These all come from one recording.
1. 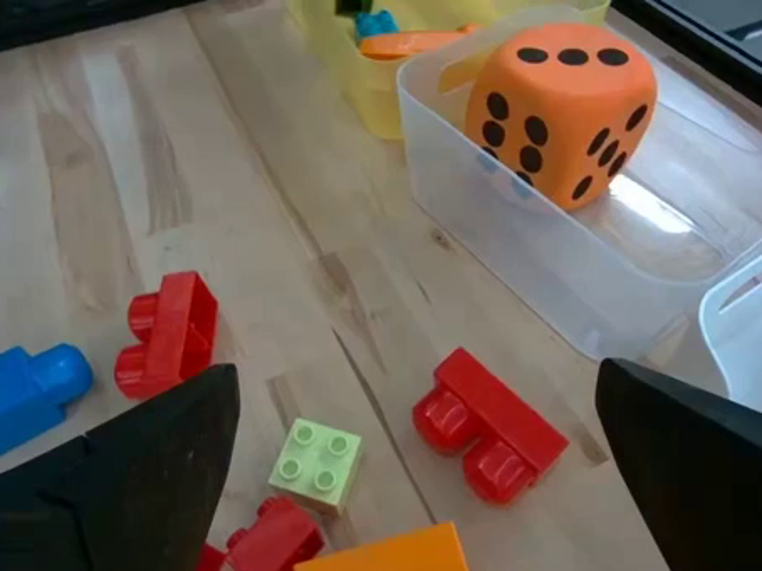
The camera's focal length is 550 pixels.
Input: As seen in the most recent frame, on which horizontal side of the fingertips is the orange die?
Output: right
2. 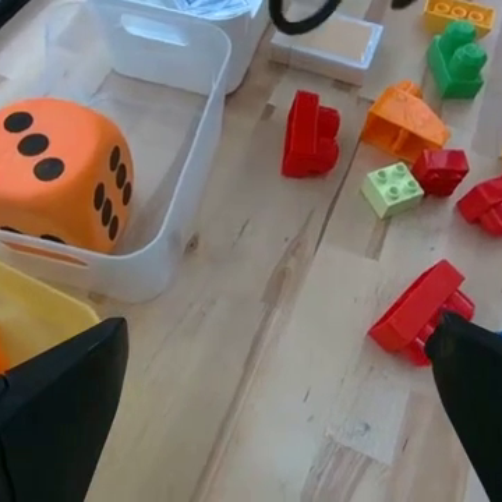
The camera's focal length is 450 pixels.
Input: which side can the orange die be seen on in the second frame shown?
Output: left
